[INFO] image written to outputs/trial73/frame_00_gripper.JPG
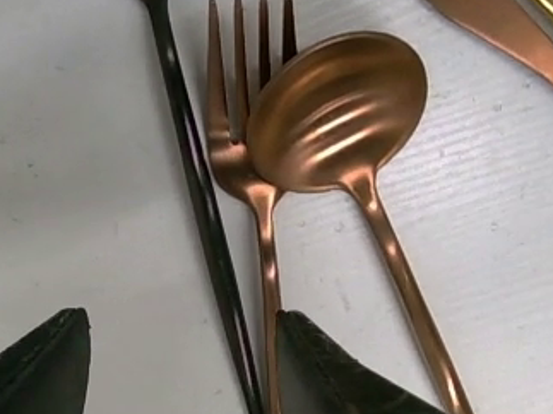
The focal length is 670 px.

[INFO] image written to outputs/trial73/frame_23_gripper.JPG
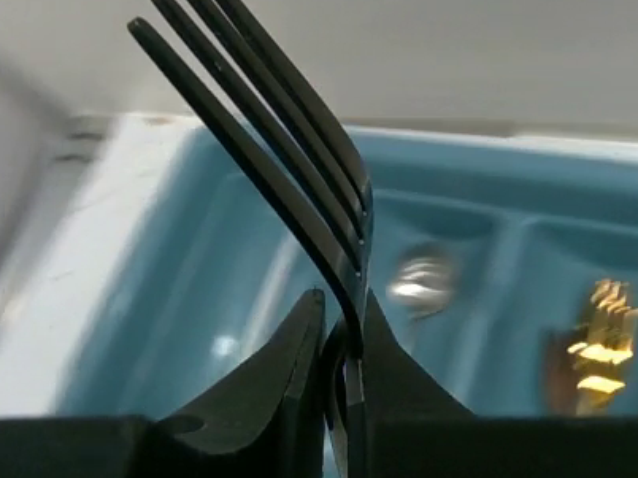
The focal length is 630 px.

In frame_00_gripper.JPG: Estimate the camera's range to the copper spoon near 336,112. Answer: The copper spoon near 336,112 sits about 16.8 cm away.
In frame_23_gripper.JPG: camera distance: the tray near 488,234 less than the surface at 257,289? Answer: yes
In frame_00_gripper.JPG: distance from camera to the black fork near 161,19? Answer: 17.0 cm or so.
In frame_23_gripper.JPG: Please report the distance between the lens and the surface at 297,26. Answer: 44.9 cm from the camera.
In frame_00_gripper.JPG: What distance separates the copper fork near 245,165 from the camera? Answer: Depth: 18.6 cm.
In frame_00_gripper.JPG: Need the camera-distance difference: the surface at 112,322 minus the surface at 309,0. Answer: 2.9 cm more distance.
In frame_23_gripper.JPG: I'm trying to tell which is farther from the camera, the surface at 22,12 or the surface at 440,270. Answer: The surface at 22,12 lies farther out.
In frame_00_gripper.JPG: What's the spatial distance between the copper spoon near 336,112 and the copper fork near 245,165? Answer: ~3.1 cm
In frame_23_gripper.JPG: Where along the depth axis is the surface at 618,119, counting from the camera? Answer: Depth: 42.6 cm.
